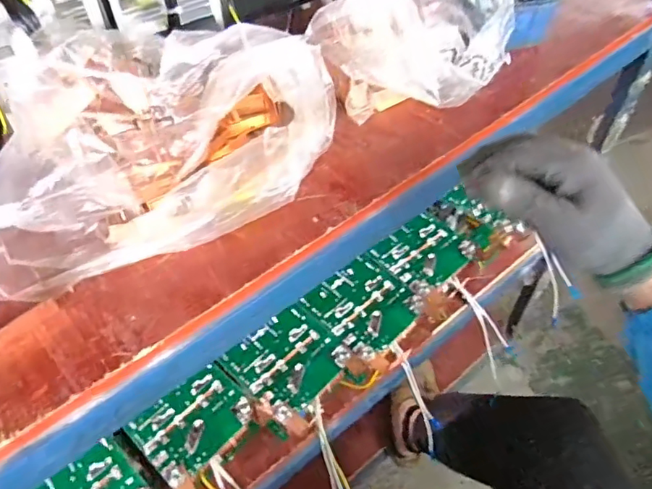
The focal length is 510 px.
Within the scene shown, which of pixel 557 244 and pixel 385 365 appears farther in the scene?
pixel 385 365

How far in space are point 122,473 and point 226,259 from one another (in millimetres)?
323

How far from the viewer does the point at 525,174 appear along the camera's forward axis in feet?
1.180

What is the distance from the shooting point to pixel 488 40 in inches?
20.17

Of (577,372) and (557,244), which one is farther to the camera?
(577,372)

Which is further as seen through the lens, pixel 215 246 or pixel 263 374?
pixel 263 374

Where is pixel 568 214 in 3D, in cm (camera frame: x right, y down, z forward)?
(16.0, -2.0, 34.5)

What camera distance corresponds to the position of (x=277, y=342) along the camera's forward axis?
2.151 ft

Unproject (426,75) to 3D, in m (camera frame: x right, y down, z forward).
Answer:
(0.094, -0.158, 0.483)

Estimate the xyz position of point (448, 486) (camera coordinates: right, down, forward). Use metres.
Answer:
(0.263, 0.523, 1.116)

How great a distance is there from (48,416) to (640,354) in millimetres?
413

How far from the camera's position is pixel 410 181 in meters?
0.460

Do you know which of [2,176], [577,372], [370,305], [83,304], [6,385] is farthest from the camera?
[577,372]

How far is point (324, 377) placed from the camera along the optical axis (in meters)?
0.629

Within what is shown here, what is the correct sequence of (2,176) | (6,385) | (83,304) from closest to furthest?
1. (6,385)
2. (83,304)
3. (2,176)

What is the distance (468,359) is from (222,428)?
83.5 cm

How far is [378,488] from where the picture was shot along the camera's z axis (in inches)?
45.13

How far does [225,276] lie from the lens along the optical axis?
0.403 metres

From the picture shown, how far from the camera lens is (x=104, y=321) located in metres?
0.376

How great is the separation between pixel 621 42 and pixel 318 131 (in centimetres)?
38.8

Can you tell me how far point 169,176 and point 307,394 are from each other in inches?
12.73

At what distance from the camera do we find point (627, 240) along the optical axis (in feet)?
1.143

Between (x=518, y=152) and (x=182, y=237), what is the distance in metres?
0.261
